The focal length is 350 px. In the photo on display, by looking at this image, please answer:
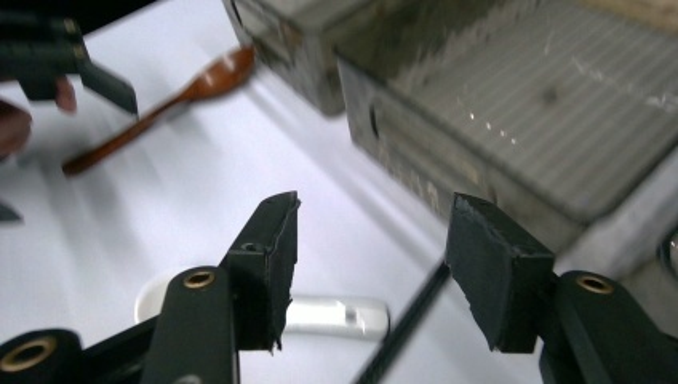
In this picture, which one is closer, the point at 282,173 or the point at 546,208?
the point at 546,208

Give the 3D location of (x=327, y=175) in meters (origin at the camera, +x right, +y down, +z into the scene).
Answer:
(-0.008, -0.012, 0.242)

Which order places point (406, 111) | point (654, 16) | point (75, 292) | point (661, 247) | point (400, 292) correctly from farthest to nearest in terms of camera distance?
point (654, 16) > point (75, 292) > point (400, 292) > point (406, 111) > point (661, 247)

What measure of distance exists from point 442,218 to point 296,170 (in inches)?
4.15

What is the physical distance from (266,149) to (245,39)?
0.377ft

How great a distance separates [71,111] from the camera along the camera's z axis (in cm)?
24.2

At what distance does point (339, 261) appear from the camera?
20.7 centimetres

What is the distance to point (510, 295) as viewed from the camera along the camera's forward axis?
2.73 inches

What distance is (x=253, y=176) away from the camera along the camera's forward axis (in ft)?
0.828

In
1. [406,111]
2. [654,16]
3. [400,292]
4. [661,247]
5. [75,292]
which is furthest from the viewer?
[654,16]

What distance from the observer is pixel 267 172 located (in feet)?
0.829

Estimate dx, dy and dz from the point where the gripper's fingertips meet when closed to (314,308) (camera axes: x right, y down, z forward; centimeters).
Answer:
(-2.2, 5.4, 6.8)

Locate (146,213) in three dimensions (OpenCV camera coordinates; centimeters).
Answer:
(-13.9, 1.6, 25.1)

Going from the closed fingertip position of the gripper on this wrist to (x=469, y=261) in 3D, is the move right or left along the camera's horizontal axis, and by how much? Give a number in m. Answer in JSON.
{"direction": "right", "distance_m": 0.024}

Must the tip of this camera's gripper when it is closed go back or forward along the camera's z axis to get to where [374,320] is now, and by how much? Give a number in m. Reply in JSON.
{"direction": "forward", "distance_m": 0.070}

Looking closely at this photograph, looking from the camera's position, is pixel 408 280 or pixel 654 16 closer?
pixel 408 280

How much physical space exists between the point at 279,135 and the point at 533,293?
22.8cm

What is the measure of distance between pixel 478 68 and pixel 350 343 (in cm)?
22.7

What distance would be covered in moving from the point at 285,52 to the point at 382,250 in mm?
158

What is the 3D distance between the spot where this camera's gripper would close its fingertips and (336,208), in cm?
11.5

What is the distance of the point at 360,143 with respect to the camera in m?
0.241

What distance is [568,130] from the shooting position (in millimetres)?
231

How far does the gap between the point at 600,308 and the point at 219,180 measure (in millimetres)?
239

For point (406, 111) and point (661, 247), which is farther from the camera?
point (406, 111)

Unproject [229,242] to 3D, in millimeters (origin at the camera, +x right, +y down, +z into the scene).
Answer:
(-71, 33, 226)

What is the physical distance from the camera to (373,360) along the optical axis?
17.5 cm

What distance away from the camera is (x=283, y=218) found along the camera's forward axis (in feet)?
0.276
